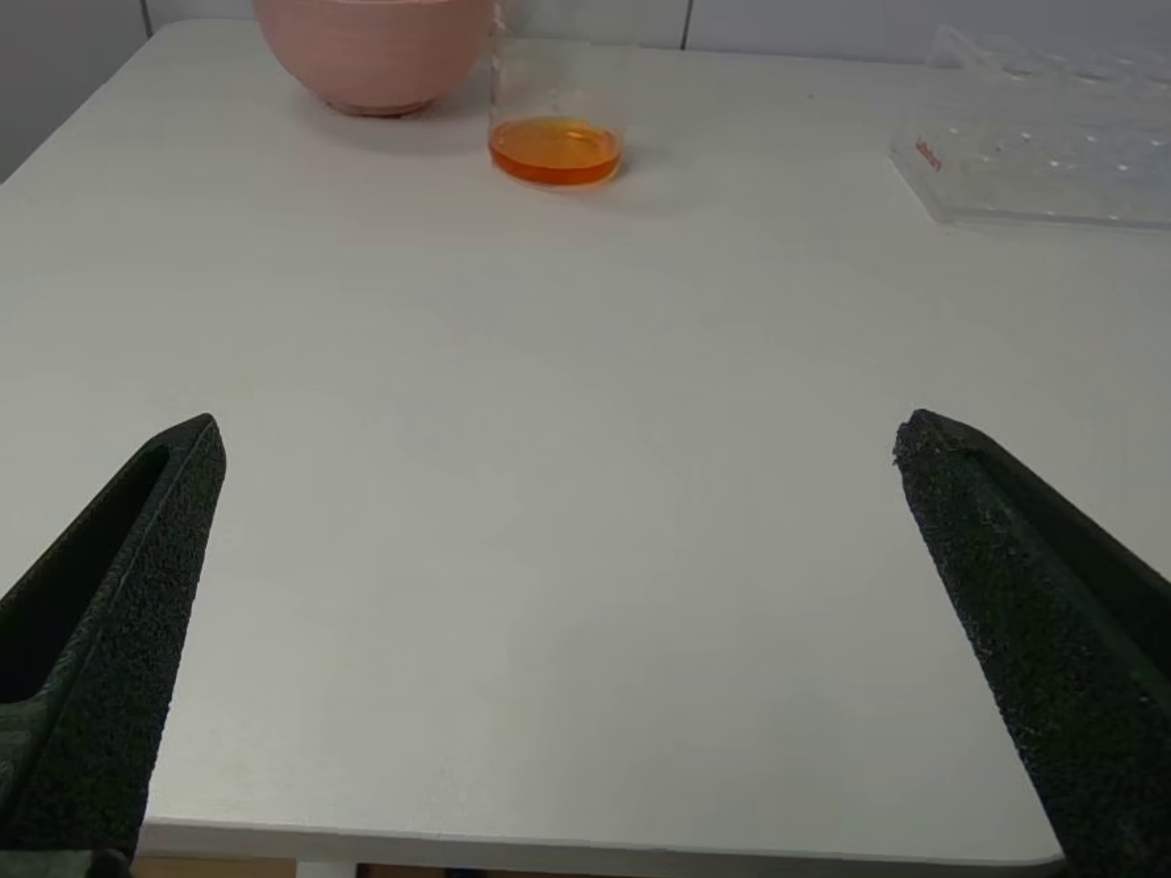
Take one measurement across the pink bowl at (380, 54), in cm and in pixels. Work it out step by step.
Real size ≈ 11.2 cm
Edge pixels: (277, 58), (476, 58)
Size in pixels = 476 - 277 = 199 px
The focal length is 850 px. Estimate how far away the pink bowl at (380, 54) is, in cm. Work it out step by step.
Distance from the camera = focal length × real size / size in pixels = 850 × 11.2 / 199 = 47.8 cm
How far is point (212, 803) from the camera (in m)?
0.214
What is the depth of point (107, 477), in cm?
29.3
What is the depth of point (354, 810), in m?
0.214
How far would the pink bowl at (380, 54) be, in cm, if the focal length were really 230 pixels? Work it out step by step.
Distance from the camera = focal length × real size / size in pixels = 230 × 11.2 / 199 = 12.9 cm
